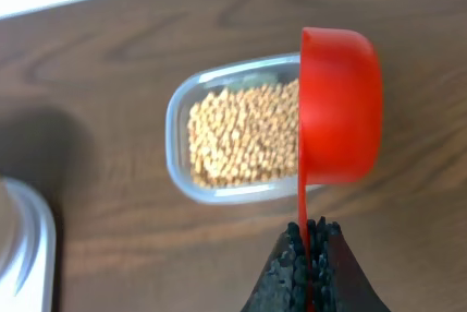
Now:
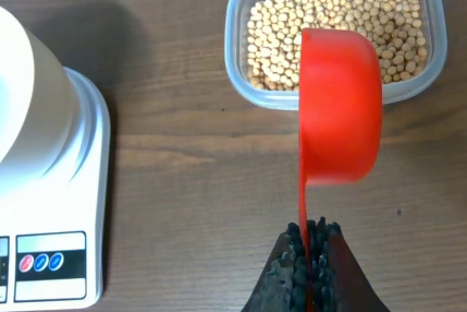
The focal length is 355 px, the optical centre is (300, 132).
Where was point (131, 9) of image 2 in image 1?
[75, 115]
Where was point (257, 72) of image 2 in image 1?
[199, 170]
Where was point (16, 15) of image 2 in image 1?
out of view
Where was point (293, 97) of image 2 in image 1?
[234, 189]
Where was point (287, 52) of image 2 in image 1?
[226, 148]
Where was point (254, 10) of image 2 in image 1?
[192, 112]
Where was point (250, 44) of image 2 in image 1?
[191, 144]
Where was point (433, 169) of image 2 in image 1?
[373, 237]
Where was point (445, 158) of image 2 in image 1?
[382, 225]
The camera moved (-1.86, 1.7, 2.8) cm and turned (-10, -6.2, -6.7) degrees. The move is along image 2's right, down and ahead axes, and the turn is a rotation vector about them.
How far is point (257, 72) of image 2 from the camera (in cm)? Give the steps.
Match in image 1: (199, 170)
Lens distortion: small
Without the rotation = (199, 170) rotated by (10, 6.2, 6.7) degrees = (239, 98)
Parallax in y = 98 - 72 = 26 px
Pixels from centre = 98 - 132 = -34 px
Depth = (focal length * move down - pixels from centre * move ahead) / parallax = (355 * 1.7 - (-34) * 2.8) / 26 = (603.5 - (-95.2)) / 26 = 698.7 / 26 = 26.9 cm
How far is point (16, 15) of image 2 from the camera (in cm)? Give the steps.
Match in image 1: out of view, so can't triangulate
Estimated depth ≈ 39.5 cm
